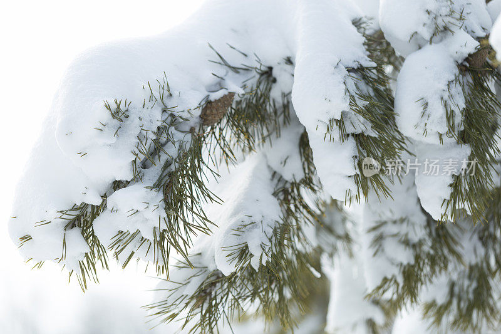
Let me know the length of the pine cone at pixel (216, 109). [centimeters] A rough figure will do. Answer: 5 centimeters
